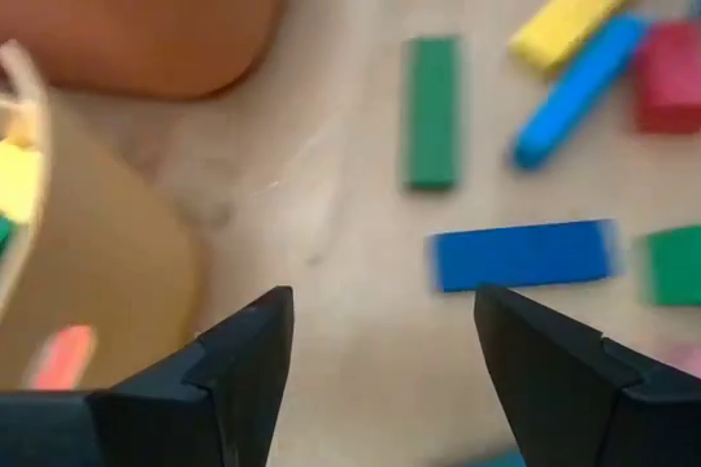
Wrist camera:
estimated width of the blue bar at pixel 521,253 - 2.4 centimetres
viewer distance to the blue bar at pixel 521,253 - 17.3 centimetres
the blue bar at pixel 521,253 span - 7.3 centimetres
